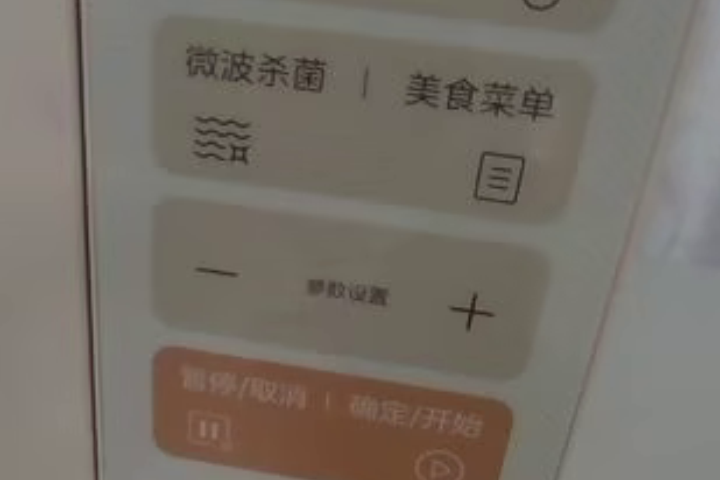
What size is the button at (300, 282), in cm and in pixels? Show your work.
Actual size ~ 5.9 cm
Edges: (154, 262), (537, 316)
Size in pixels = sqrt((537 - 154)**2 + (316 - 262)**2) = 387 px
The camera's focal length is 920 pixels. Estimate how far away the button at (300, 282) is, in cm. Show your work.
Distance from the camera = focal length * actual size / size in pixels = 920 * 5.9 / 387 = 14.0 cm
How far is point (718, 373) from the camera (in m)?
0.342
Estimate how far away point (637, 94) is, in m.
0.117
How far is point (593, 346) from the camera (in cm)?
13.7
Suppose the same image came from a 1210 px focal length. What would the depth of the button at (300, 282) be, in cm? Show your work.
Distance from the camera = focal length * actual size / size in pixels = 1210 * 5.9 / 387 = 18.4 cm
